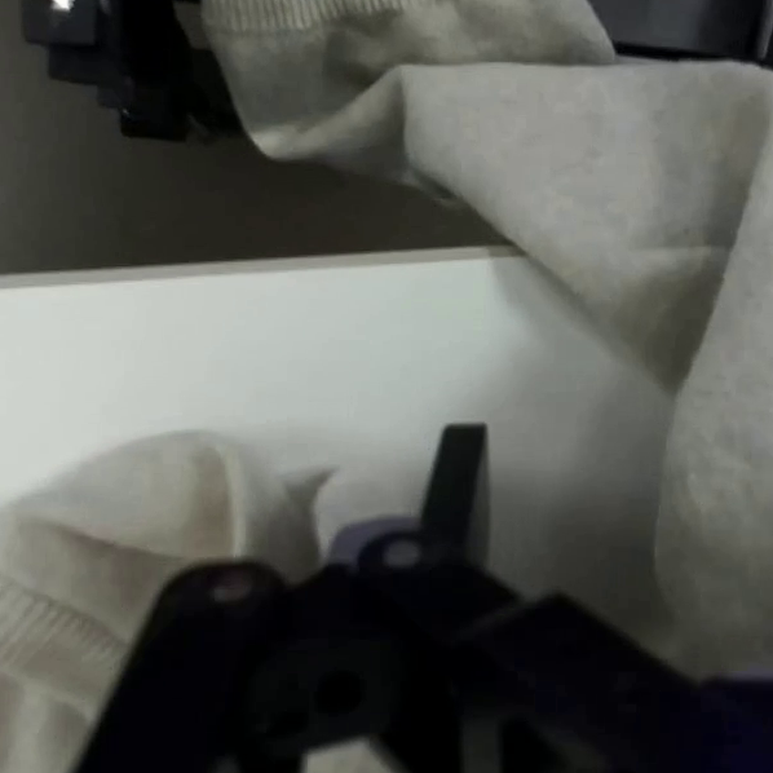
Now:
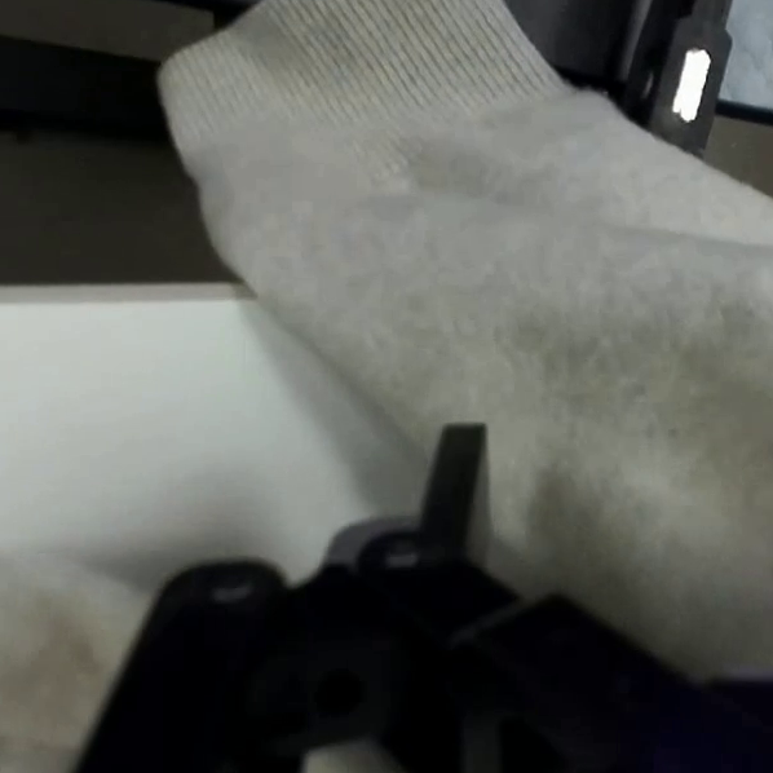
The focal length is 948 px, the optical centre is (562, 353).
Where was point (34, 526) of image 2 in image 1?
[331, 434]
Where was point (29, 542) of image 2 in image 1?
[328, 446]
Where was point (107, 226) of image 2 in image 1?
[280, 217]
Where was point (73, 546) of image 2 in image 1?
[358, 449]
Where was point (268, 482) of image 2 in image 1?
[495, 401]
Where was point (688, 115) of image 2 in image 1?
out of view
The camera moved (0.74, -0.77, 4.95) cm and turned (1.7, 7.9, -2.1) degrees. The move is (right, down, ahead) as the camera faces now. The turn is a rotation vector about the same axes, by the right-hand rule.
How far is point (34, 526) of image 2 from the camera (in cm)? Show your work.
Match in image 1: (331, 434)
Lens distortion: small
Corrected for the turn = (331, 434) rotated by (-1.7, -7.9, 2.1) degrees = (182, 455)
Disparity in x = 182 - 34 = 148 px
Pixels from centre = 182 - 562 = -380 px
Depth = (focal length * move right - pixels from centre * move ahead) / disparity = (948 * 0.74 - (-380) * 4.95) / 148 = (701.52 - (-1881)) / 148 = 2582.52 / 148 = 17.4 cm
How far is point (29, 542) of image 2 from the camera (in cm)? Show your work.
Match in image 1: (328, 446)
Lens distortion: small
Corrected for the turn = (328, 446) rotated by (-1.7, -7.9, 2.1) degrees = (178, 468)
Disparity in x = 178 - 29 = 149 px
Pixels from centre = 178 - 562 = -384 px
Depth = (focal length * move right - pixels from centre * move ahead) / disparity = (948 * 0.74 - (-384) * 4.95) / 149 = (701.52 - (-1900.8)) / 149 = 2602.32 / 149 = 17.5 cm
